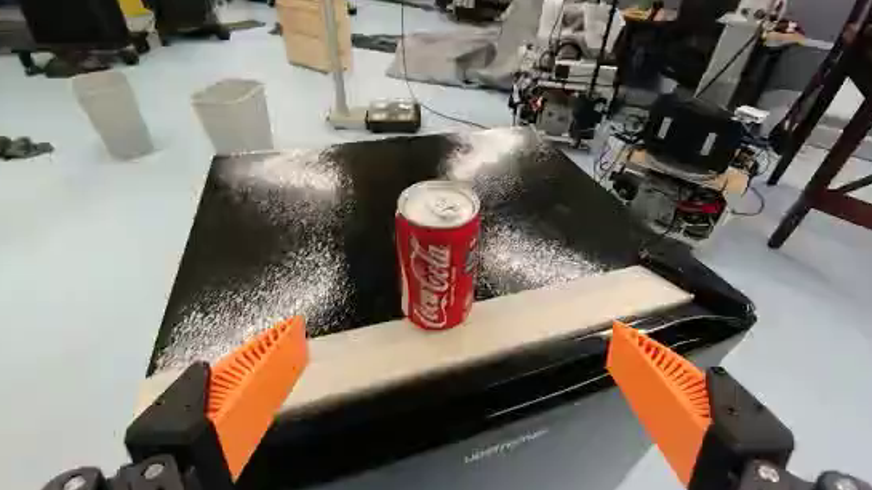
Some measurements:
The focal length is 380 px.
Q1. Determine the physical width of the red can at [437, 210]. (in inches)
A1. 2.1 in

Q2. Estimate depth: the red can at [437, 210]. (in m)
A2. 0.249 m

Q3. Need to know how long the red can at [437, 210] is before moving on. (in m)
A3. 0.115 m

